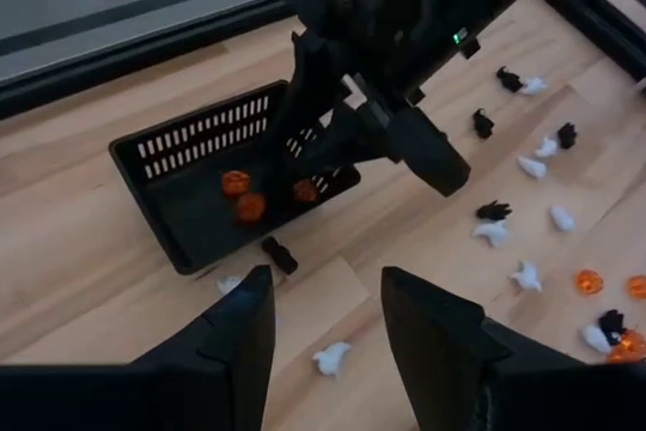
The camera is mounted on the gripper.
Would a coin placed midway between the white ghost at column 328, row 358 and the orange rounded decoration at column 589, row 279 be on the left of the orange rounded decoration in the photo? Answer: Yes
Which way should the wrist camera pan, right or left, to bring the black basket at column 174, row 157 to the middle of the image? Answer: Left
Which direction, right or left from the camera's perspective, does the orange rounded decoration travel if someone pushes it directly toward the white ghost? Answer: Left
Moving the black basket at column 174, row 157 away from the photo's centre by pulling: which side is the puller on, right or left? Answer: Left
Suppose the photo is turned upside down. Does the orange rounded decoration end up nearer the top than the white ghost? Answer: No
